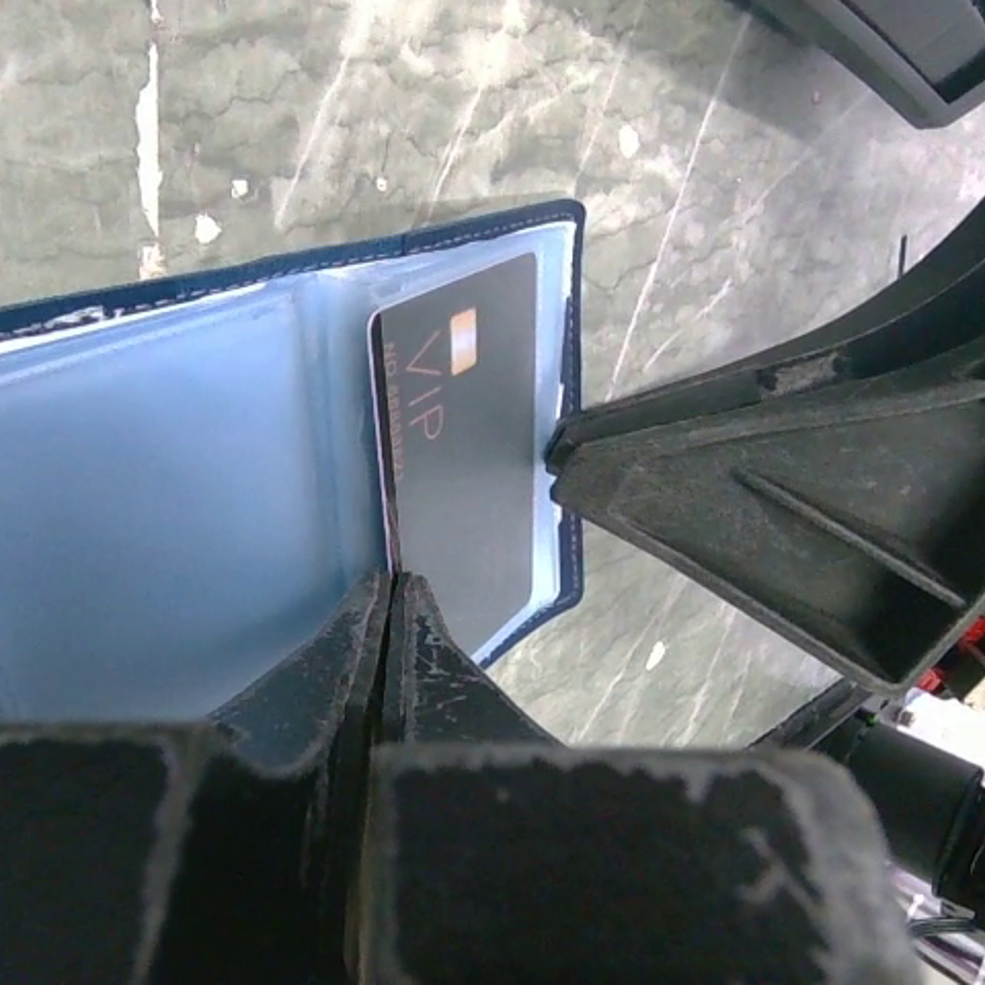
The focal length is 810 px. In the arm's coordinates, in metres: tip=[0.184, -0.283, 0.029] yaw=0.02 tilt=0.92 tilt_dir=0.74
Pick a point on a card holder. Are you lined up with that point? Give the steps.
Card holder: pixel (109, 514)
Where the gripper would land if lowered straight down: (394, 581)
Offset right in the picture: about -0.051 m
Offset up in the picture: about 0.026 m
Picture right, in the arm's axes = (cos(yaw), sin(yaw)) = (cos(0.02), sin(0.02)) = (1.000, 0.020)
Picture up, in the arm's axes = (-sin(yaw), cos(yaw)) = (-0.020, 1.000)
Move = offset right * picture right + offset up * picture up = -0.051 * (1.000, 0.020) + 0.026 * (-0.020, 1.000) = (-0.052, 0.025) m
Target = tip + move = (0.184, -0.283) + (-0.052, 0.025) = (0.132, -0.258) m
Length of the move = sqrt((-0.052)^2 + 0.025^2) = 0.058 m
Lined up (within 0.02 m)? 0.058 >= 0.02, so no
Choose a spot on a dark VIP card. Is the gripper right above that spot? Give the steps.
Dark VIP card: pixel (456, 347)
Where the gripper would land if lowered straight down: (394, 581)
Offset right in the picture: about 0.014 m
Offset up in the picture: about 0.045 m
Picture right, in the arm's axes = (cos(yaw), sin(yaw)) = (cos(0.02), sin(0.02)) = (1.000, 0.020)
Picture up, in the arm's axes = (-sin(yaw), cos(yaw)) = (-0.020, 1.000)
Move = offset right * picture right + offset up * picture up = 0.014 * (1.000, 0.020) + 0.045 * (-0.020, 1.000) = (0.013, 0.045) m
Target = tip + move = (0.184, -0.283) + (0.013, 0.045) = (0.197, -0.238) m
Length of the move = sqrt(0.013^2 + 0.045^2) = 0.047 m
Lined up (within 0.02 m)? 0.047 >= 0.02, so no
